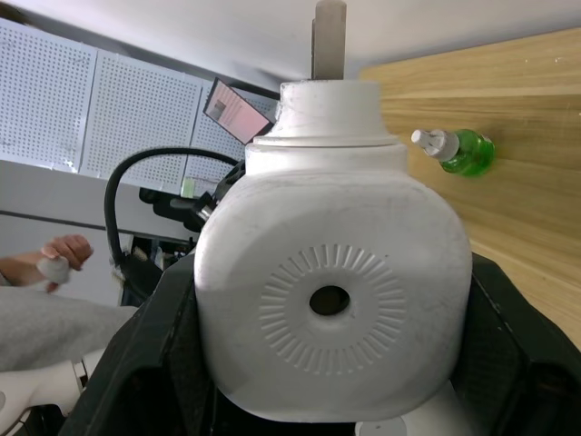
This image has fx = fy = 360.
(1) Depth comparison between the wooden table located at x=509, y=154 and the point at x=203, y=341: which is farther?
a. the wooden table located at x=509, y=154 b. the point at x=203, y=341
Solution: a
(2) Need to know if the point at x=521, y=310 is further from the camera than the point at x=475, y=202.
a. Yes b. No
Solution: b
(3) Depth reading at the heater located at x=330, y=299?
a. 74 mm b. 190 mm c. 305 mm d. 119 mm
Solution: a
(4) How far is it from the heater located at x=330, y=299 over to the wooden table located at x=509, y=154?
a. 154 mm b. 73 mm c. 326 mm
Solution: c
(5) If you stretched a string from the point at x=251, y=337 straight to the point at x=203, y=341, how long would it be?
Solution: 10 mm
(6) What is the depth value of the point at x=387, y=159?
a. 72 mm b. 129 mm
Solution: a
